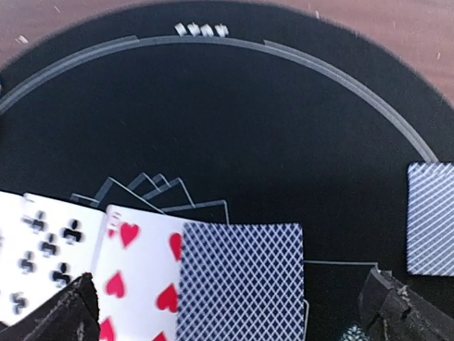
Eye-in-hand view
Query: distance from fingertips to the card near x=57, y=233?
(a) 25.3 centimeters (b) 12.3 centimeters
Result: (b) 12.3 centimeters
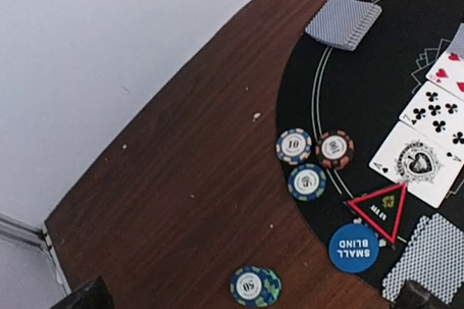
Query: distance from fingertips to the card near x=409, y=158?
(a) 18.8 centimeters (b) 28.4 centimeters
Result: (b) 28.4 centimeters
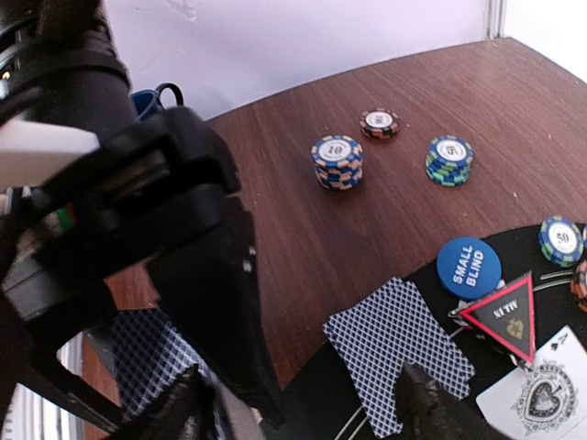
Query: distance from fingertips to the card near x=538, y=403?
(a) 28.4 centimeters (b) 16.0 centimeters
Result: (b) 16.0 centimeters
